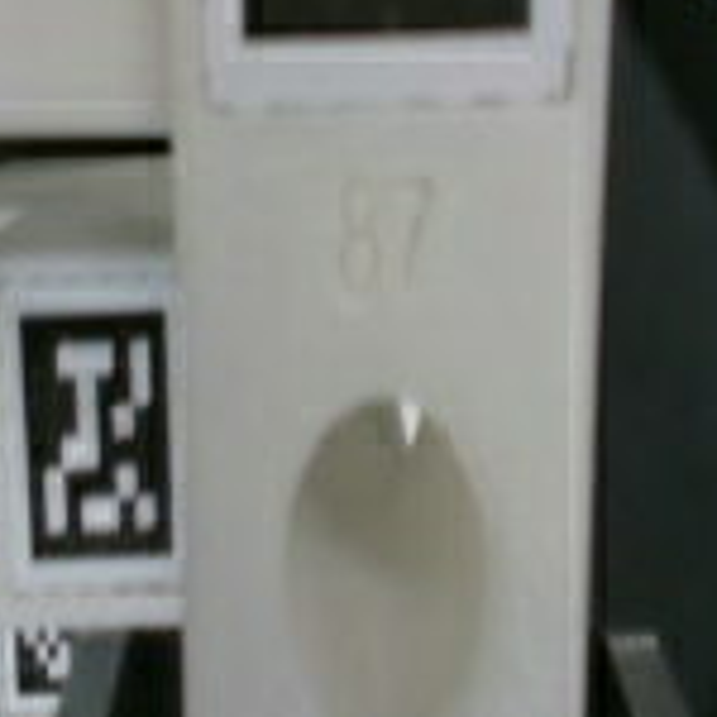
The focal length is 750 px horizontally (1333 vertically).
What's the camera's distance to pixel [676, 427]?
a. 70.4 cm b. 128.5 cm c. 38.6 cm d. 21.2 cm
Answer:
d
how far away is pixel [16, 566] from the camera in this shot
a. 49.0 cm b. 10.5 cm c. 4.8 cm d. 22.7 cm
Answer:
b
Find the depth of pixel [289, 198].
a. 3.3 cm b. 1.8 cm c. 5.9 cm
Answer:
c
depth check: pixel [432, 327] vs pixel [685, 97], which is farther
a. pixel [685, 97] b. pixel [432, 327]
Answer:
a
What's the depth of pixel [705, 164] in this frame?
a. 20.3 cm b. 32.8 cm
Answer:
a
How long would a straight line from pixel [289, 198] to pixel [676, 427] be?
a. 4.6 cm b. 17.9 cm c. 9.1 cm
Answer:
b
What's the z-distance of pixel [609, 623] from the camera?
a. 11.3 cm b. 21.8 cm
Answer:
b
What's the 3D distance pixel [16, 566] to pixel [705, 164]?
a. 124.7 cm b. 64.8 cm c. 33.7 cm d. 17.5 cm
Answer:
d
